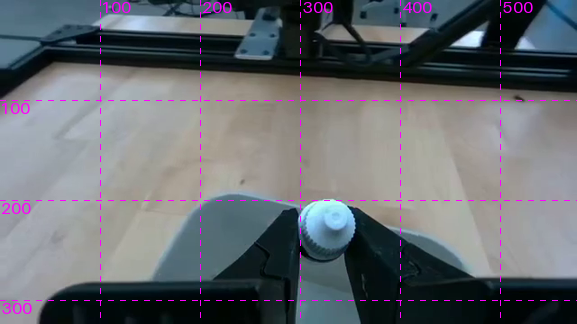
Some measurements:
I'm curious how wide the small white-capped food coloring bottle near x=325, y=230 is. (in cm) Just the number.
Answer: 1.7
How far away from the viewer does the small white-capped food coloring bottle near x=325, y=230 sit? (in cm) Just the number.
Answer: 8.2
